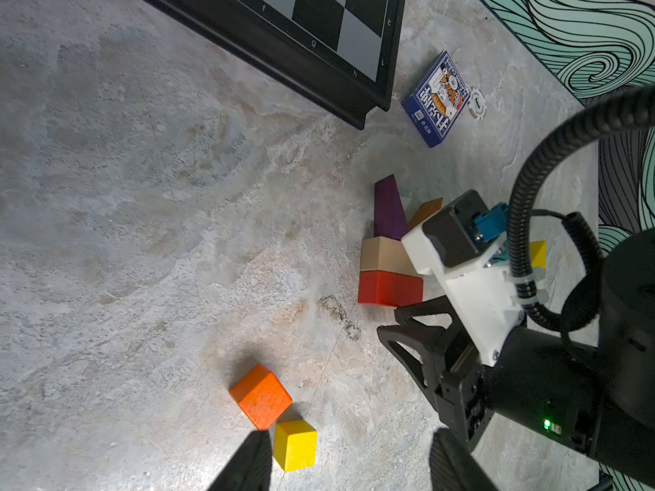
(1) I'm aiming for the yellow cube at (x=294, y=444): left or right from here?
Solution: left
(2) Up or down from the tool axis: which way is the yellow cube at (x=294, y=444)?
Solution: down
